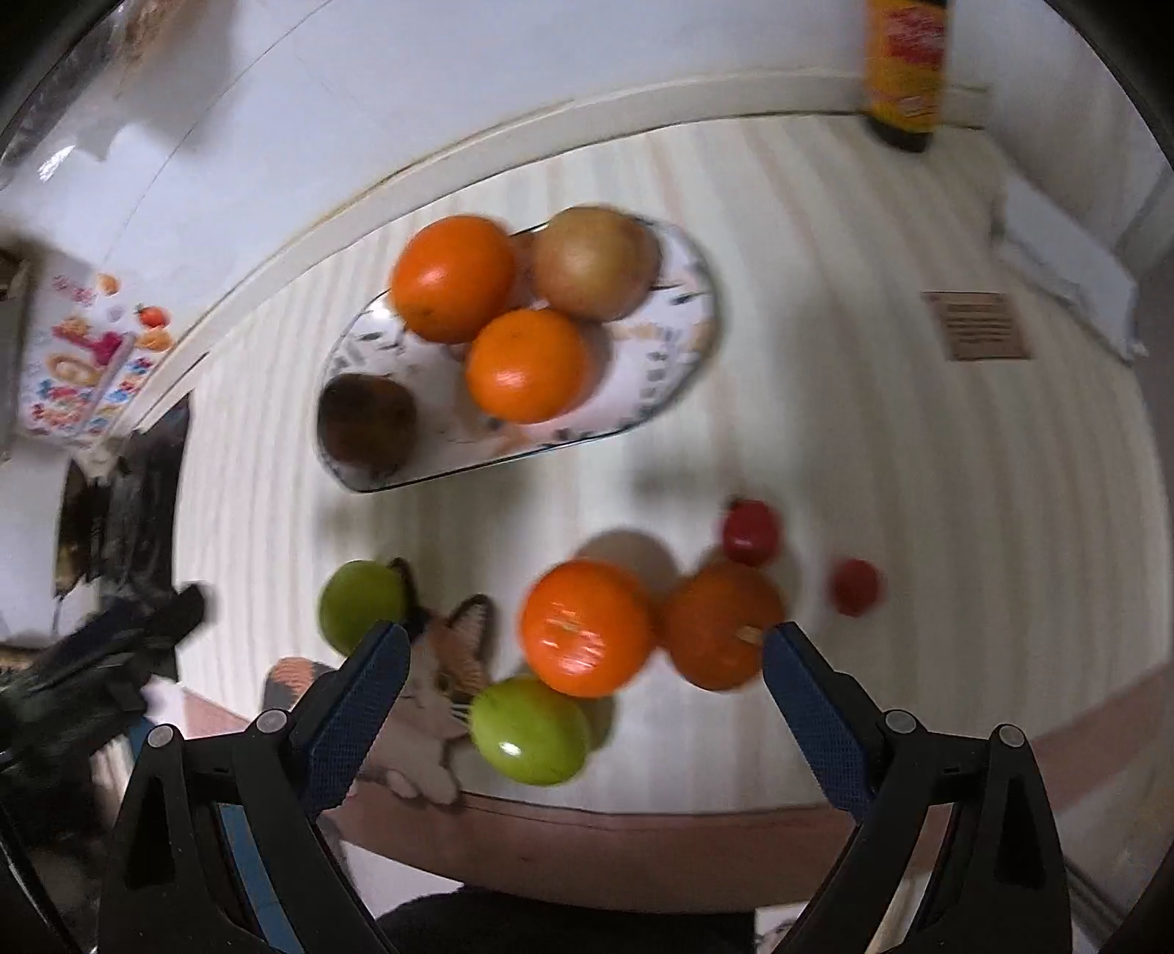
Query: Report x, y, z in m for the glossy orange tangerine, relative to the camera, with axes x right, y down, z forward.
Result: [0.001, 0.054, 0.182]
